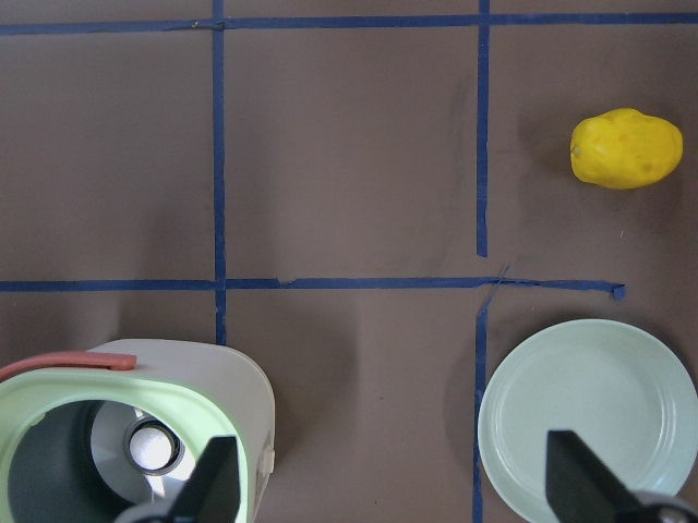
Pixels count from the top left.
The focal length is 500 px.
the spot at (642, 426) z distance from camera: 18.3 inches
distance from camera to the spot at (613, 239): 18.3 inches
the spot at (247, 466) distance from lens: 12.6 inches
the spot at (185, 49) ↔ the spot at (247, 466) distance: 14.4 inches
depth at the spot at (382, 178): 18.4 inches
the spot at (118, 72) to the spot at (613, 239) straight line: 19.0 inches
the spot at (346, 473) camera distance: 19.0 inches
